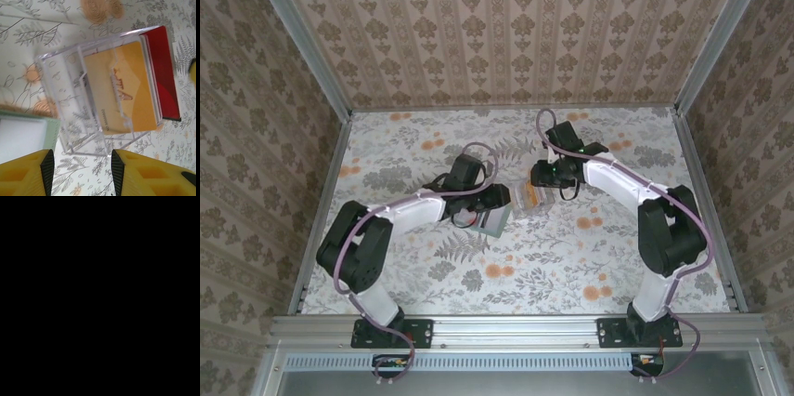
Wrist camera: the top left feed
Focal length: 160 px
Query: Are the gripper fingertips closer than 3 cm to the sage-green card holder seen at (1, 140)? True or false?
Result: False.
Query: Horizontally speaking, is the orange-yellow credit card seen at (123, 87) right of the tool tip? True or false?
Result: True.
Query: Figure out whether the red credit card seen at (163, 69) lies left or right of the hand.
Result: right
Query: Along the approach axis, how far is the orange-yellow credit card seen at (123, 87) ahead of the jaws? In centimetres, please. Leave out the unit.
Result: 7.0
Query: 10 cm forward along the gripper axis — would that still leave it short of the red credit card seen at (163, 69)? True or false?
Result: False.
